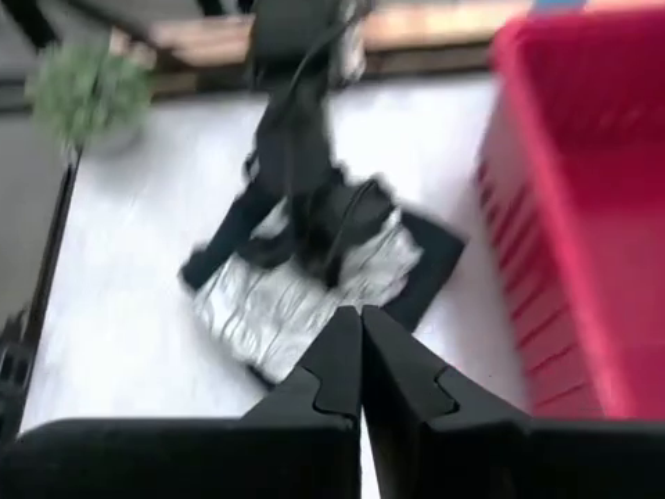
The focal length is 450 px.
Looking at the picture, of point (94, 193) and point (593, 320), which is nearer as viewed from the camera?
point (593, 320)

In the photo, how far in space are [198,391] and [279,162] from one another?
0.299 meters

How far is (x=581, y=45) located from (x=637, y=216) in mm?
245

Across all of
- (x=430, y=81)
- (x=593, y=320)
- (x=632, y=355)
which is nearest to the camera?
(x=593, y=320)

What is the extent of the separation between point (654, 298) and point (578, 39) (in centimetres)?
30.9

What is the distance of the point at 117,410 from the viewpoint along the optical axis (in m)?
0.503

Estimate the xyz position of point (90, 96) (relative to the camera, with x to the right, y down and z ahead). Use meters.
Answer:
(-0.312, -0.197, 0.563)

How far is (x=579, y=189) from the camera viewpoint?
604 mm

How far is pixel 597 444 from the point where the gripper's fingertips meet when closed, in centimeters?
7.6

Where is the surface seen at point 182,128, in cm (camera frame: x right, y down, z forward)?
(-24.1, -19.4, 70.6)

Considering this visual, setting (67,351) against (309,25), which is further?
(67,351)

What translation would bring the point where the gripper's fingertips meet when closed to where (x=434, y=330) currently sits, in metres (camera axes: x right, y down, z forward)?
(0.116, 0.079, 0.438)

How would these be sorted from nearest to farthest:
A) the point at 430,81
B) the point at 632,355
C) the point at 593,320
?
the point at 593,320
the point at 632,355
the point at 430,81

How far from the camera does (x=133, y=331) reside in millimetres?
550

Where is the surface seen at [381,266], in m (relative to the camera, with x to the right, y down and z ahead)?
(0.056, 0.020, 0.520)

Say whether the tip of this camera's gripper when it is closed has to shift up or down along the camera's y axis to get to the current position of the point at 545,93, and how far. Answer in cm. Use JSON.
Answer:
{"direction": "up", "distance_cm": 19.9}

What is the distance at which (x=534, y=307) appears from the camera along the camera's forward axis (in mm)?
447

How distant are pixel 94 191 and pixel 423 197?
480 millimetres

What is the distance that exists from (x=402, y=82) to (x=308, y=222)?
1.384 ft

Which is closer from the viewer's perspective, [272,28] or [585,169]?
[272,28]

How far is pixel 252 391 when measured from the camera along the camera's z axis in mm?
516

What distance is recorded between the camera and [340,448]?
35mm

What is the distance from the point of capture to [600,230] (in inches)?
22.69

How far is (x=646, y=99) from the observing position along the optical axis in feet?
1.788

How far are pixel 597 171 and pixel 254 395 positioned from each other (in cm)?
53.7

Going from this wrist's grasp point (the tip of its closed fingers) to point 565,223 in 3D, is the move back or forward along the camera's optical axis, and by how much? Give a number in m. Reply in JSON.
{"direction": "forward", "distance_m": 0.249}

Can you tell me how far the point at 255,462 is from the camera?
0.034 meters
